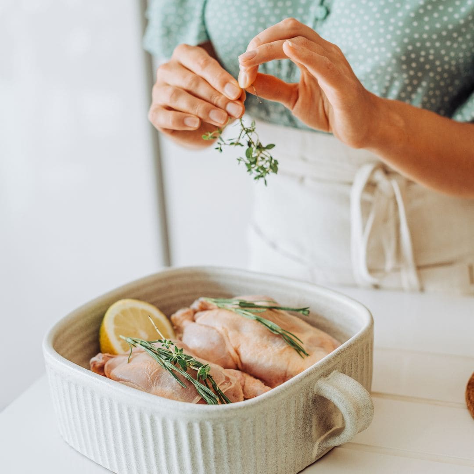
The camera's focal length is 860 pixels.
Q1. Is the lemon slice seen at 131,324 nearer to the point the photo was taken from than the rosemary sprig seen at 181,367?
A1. No

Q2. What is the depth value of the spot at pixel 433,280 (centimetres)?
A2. Approximately 101.7 centimetres

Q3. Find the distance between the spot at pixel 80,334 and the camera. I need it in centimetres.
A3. Approximately 79.6 centimetres

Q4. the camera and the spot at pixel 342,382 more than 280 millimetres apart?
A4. Yes

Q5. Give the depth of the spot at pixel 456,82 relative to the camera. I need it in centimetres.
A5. Approximately 94.7 centimetres

